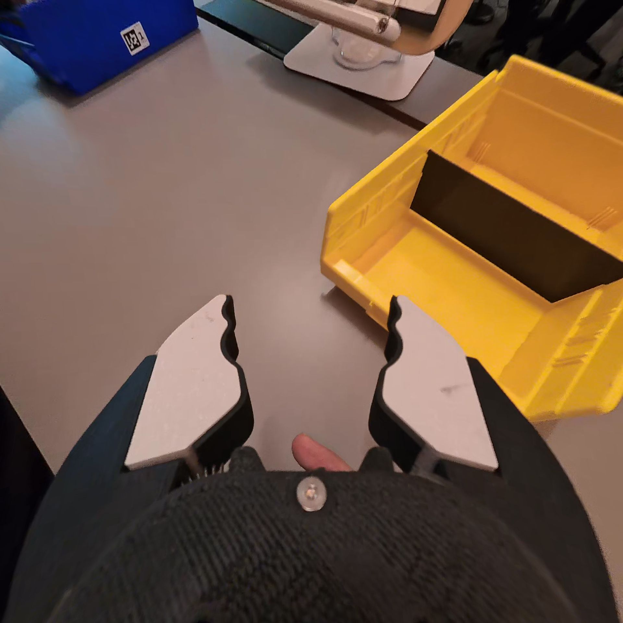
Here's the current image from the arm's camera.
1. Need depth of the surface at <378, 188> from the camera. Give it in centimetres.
About 23.5 cm
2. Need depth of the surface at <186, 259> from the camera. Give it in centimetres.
About 31.0 cm
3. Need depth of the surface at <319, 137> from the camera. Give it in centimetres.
About 38.4 cm
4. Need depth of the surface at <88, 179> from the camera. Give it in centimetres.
About 36.2 cm
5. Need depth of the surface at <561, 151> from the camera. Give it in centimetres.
About 28.9 cm
